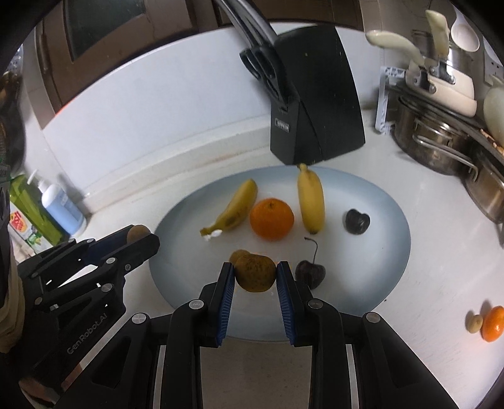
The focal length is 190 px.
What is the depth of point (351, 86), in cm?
21.9
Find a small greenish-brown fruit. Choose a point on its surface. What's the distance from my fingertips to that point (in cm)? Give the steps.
Where the fingertips would meet: pixel (256, 269), depth: about 12.9 cm
Small greenish-brown fruit: pixel (254, 270), depth: about 11.3 cm
Forward = object depth - fingertip depth = 11.3 - 12.9 = -1.6 cm
Right of the fingertips: about -0.1 cm
Down from the fingertips: about -0.4 cm
Distance = sqrt(forward^2 + right^2 + down^2) = sqrt((-1.6)^2 + (-0.1)^2 + (-0.4)^2) = 1.7 cm
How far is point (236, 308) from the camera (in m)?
0.17
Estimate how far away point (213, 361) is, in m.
0.14
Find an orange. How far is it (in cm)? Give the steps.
Location: (272, 217)
Opposite edges: (252, 209), (291, 228)
Span in pixels = sqrt((291 - 252)^2 + (228 - 209)^2) = 43 px
Physical span: about 4.7 cm
Depth = focal length * physical span / span in pixels = 190 * 4.7 / 43 = 20.8 cm
